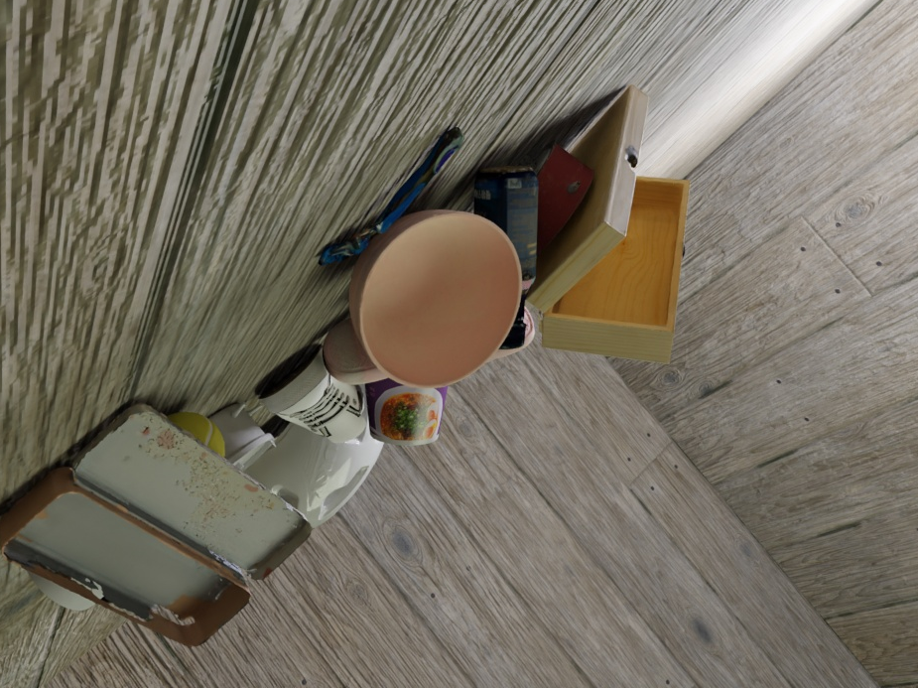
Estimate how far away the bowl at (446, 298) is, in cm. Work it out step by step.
Edge pixels: (436, 210), (436, 386)
Real size parallel to the image plane ≈ 14.5 cm
Apparent size = 386 - 210 = 176 px
Focal length ≈ 910 px
Distance from the camera = focal length * real size / apparent size = 910 * 14.5 / 176 = 75.0 cm
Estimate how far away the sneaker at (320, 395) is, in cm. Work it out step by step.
Edge pixels: (294, 376), (358, 440)
Real size parallel to the image plane ≈ 10.3 cm
Apparent size = sqrt((358 - 294)^2 + (440 - 376)^2) = 91 px
Distance from the camera = focal length * real size / apparent size = 910 * 10.3 / 91 = 103.0 cm
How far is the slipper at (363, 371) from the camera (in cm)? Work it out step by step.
Edge pixels: (321, 352), (534, 339)
Real size parallel to the image plane ≈ 22.2 cm
Apparent size = sqrt((534 - 321)^2 + (352 - 339)^2) = 213 px
Distance from the camera = focal length * real size / apparent size = 910 * 22.2 / 213 = 94.8 cm
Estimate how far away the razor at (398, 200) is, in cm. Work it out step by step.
Edge pixels: (325, 266), (463, 133)
Real size parallel to the image plane ≈ 13.6 cm
Apparent size = sqrt((463 - 325)^2 + (266 - 133)^2) = 192 px
Distance from the camera = focal length * real size / apparent size = 910 * 13.6 / 192 = 64.5 cm
